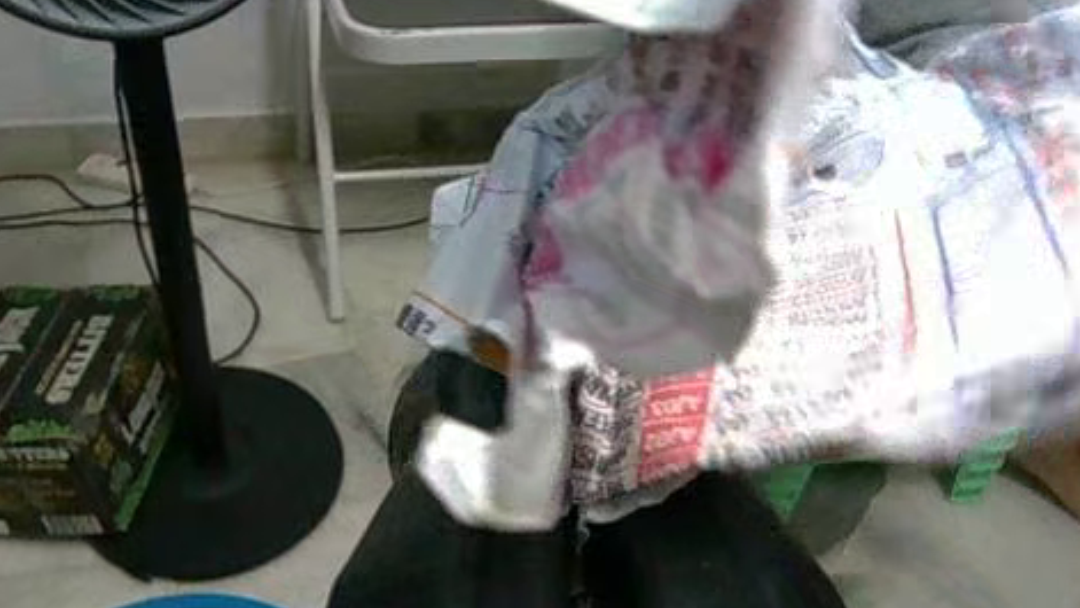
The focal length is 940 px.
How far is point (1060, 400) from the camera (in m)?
0.065
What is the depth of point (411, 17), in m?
1.043
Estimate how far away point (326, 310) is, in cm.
122.3
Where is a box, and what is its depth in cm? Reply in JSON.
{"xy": [35, 441], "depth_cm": 85.4}
